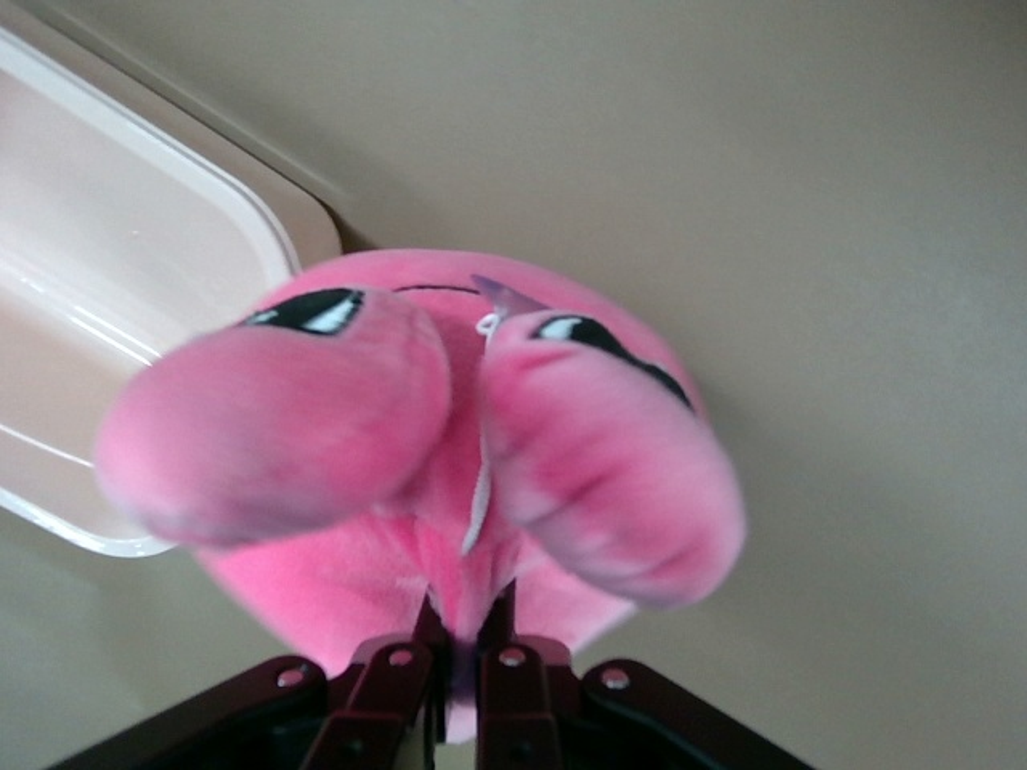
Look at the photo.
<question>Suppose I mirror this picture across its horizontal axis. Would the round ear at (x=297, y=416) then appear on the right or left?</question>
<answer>Left</answer>
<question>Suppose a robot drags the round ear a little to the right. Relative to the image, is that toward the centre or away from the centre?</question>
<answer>Toward the centre</answer>
